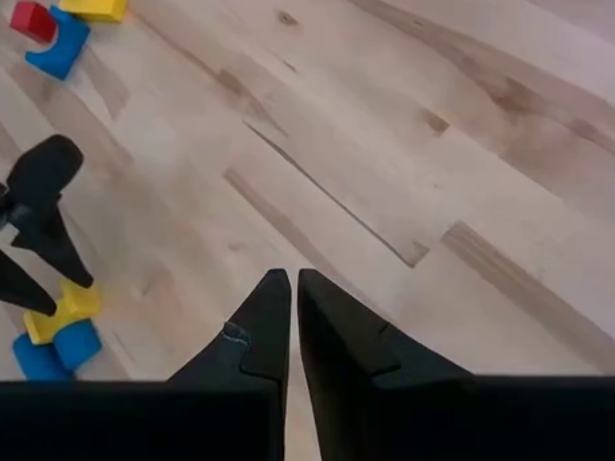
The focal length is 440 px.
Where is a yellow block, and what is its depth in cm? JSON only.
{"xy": [78, 306], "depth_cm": 37.0}
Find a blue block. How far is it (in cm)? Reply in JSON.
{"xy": [54, 60], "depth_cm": 42.4}
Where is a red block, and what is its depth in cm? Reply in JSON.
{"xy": [34, 23], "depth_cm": 43.4}
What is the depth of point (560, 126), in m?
0.257
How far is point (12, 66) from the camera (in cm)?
48.0
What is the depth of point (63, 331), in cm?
37.5
